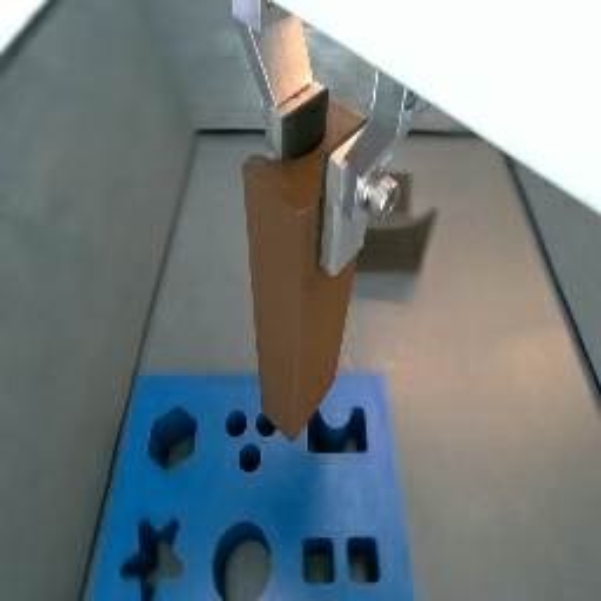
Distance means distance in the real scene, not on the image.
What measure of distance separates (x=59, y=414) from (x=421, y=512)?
33.1 centimetres

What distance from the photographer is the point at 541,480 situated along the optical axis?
342mm

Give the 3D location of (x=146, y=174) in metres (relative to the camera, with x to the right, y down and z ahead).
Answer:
(-0.195, -0.128, 0.488)

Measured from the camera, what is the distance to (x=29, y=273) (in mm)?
339

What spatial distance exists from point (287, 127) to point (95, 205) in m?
0.36

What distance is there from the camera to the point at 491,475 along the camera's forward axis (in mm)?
344

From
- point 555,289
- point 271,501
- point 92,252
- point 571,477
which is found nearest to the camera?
point 271,501

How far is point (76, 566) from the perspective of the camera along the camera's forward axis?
300 millimetres

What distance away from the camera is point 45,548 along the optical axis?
0.946 ft

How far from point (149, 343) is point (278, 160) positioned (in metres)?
0.33

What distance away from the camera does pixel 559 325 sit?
1.387 feet

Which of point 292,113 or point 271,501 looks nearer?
point 292,113

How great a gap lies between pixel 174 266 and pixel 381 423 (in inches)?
11.73

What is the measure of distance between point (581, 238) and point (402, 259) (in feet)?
0.72

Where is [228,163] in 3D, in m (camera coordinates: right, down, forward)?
(-0.100, -0.163, 0.572)

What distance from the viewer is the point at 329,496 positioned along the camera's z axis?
0.950 feet

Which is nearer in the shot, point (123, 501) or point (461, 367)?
point (123, 501)

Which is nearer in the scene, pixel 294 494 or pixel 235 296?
pixel 294 494

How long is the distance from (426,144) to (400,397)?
0.35 m

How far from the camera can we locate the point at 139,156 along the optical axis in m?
0.49

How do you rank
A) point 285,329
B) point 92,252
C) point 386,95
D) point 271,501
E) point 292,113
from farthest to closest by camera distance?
point 92,252, point 271,501, point 285,329, point 292,113, point 386,95

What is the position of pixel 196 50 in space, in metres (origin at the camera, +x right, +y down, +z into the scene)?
(-0.157, -0.305, 0.588)

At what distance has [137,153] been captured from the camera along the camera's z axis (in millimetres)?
484
